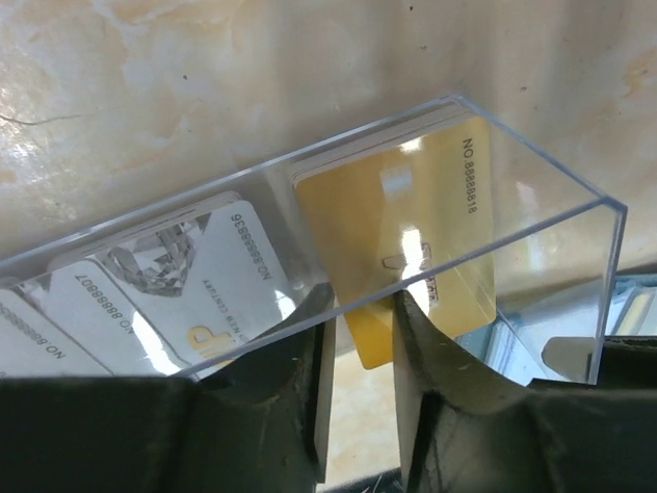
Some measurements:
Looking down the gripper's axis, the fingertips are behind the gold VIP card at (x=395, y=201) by 9 mm.
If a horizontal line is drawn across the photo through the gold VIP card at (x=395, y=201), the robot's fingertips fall below it.
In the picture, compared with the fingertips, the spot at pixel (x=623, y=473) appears lower.
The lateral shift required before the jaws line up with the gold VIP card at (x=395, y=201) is 9 mm to the right.
